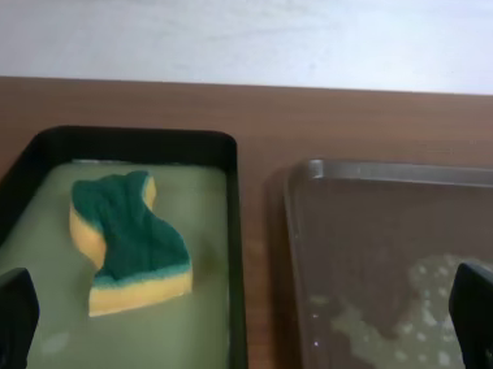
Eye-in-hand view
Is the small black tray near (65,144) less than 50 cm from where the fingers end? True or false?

true

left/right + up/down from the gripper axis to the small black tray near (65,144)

left 17.8 cm, then down 11.4 cm

